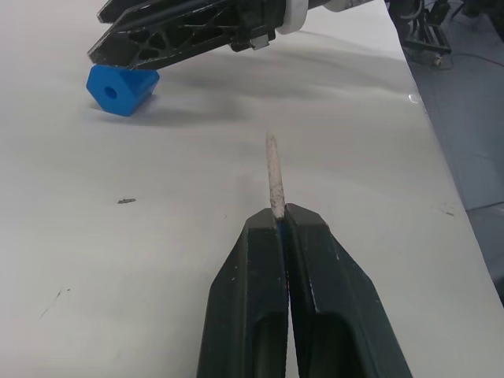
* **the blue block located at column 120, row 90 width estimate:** 3.4 centimetres.
